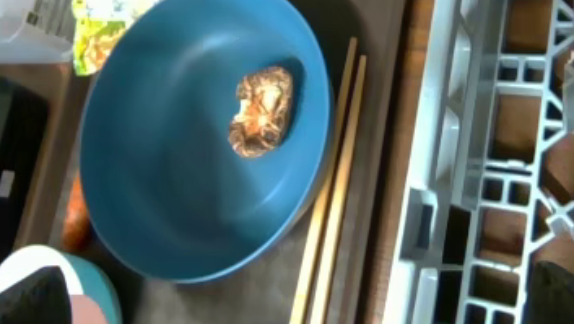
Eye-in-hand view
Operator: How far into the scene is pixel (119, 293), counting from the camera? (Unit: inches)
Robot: 16.1 inches
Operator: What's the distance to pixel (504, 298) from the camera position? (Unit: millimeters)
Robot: 277 millimeters
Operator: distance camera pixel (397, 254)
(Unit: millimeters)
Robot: 216 millimeters
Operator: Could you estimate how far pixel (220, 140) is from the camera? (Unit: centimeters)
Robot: 38.8 centimeters
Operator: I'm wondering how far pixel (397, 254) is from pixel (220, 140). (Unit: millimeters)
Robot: 203 millimeters
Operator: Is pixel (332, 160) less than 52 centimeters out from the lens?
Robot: Yep
